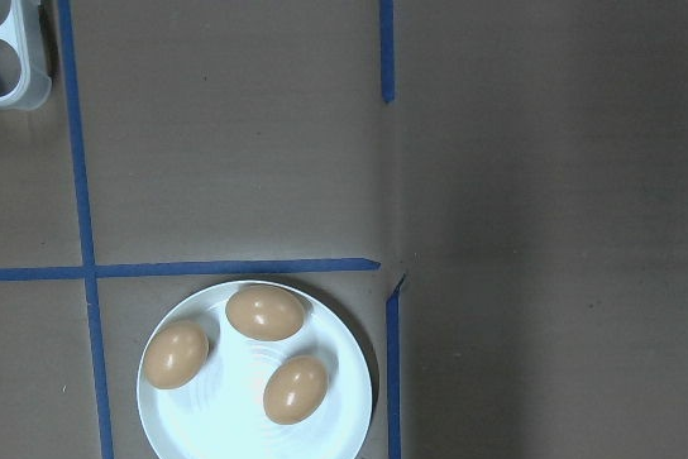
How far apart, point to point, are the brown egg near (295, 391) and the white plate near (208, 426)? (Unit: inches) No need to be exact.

about 4in

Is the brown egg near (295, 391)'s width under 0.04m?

nope

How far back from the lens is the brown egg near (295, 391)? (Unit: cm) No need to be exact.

about 43cm

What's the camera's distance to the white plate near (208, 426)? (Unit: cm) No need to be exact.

about 47cm

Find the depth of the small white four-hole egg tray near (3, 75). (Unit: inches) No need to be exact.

about 17in

